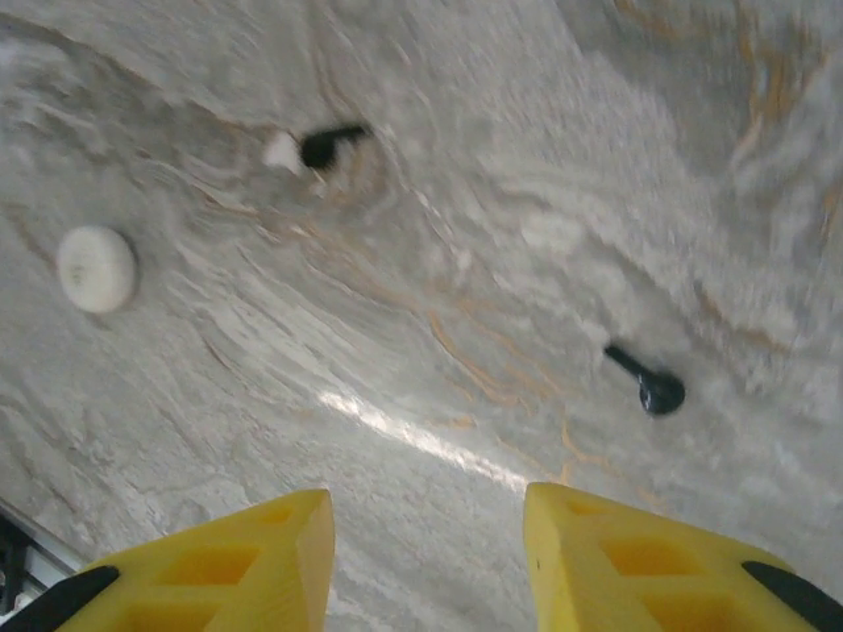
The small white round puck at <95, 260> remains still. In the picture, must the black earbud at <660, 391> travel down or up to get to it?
Up.

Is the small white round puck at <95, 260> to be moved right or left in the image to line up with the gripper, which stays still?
Right.

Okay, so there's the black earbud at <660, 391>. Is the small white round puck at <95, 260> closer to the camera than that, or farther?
Farther.

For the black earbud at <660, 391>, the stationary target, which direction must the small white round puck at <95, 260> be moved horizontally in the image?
Right.

